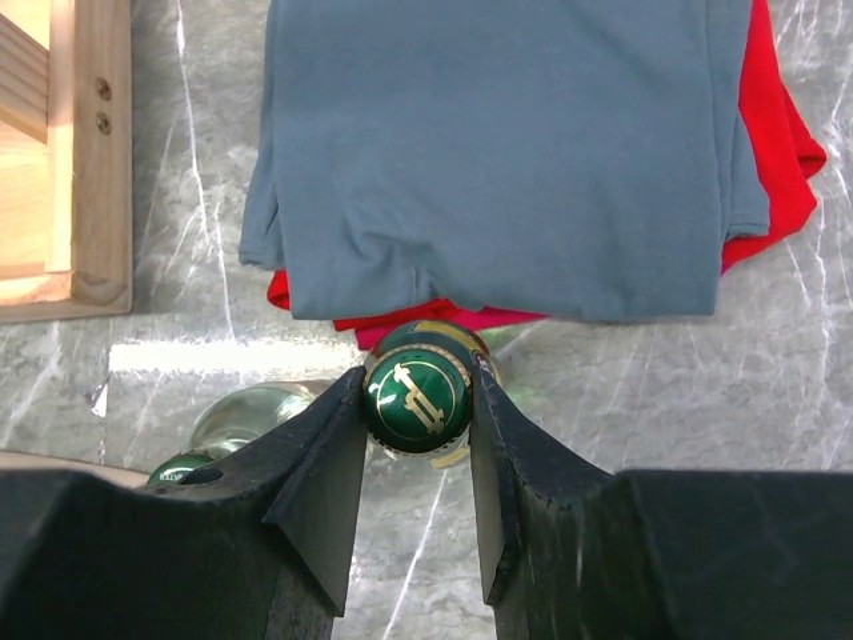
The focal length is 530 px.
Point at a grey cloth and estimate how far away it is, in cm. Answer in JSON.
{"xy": [543, 156], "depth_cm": 27.0}
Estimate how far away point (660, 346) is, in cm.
31.1
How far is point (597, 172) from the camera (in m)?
0.274
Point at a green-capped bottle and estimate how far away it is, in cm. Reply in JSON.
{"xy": [419, 406], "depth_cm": 13.1}
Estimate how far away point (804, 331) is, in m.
0.309
